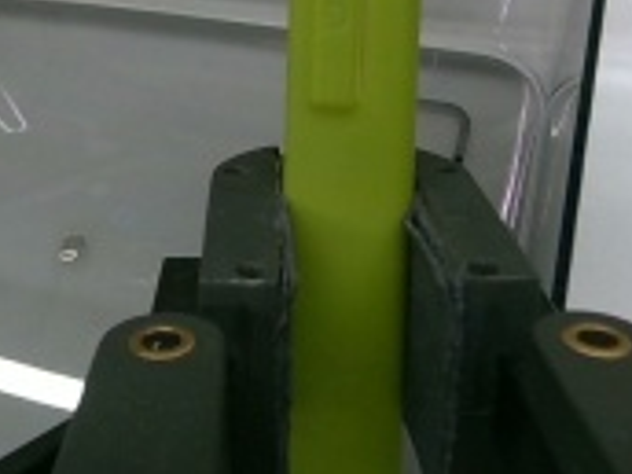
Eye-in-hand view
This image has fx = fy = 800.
Along the camera's viewing axis, the spot at (567, 457) is 6.5 centimetres out.
From the look of it, the spot at (475, 192) is 9.5 centimetres from the camera.
The spot at (336, 413) has a depth from the camera of 9.6 centimetres.
The actual distance between the spot at (446, 325) and the spot at (589, 288) is close to 12.2 centimetres.
The range from the camera to the spot at (589, 288) is 19.0 centimetres.
In this photo, of the spot at (178, 406) and the spot at (93, 222), the one closer to the camera is the spot at (178, 406).
From the lens, the spot at (446, 325) is about 7.9 centimetres away.
